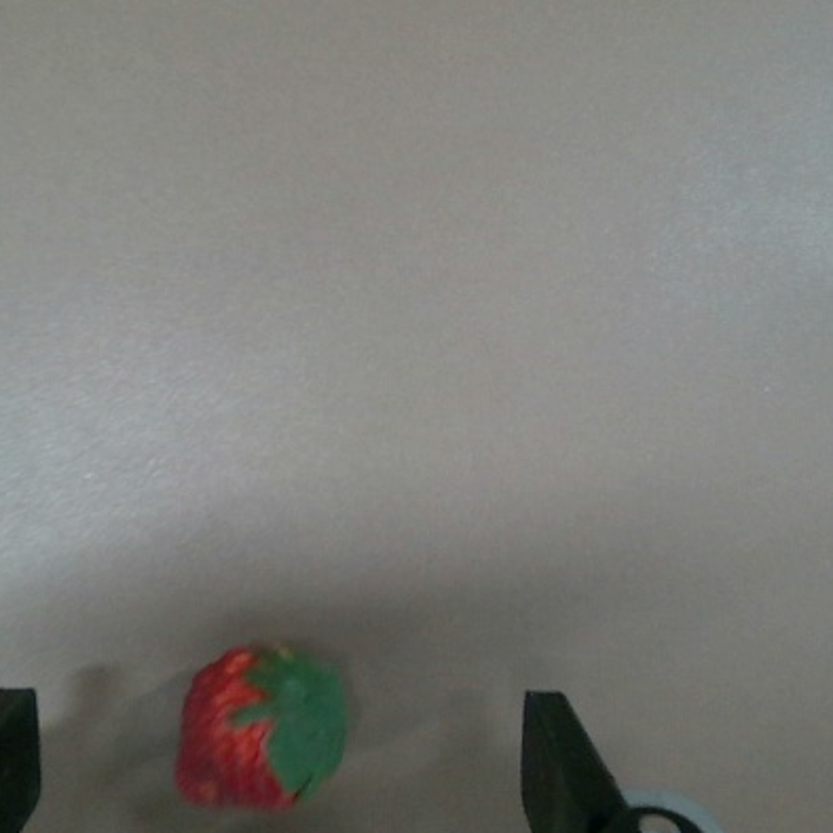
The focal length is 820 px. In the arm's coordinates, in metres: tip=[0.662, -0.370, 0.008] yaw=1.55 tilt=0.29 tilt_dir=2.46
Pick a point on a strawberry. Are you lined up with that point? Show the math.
Strawberry: at (263, 728)
Where the gripper would land: (282, 710)
Error right in the image ≈ -0.004 m
Error up in the image ≈ -0.001 m
Image right, in the arm's axes = (cos(yaw), sin(yaw)) = (cos(1.55), sin(1.55)) = (0.021, 1.000)
Image up, in the arm's axes = (-sin(yaw), cos(yaw)) = (-1.000, 0.021)
Move = error right · image right + error up · image up = -0.004 · (0.021, 1.000) + (-0.001) · (-1.000, 0.021) = (0.001, -0.004) m
New position = tip + move = (0.662, -0.370) + (0.001, -0.004) = (0.663, -0.374) m
Distance to move = √(0.001² + (-0.004)²) = 0.004 m
Lined up (within 0.02 m)? 0.004 < 0.02, so yes
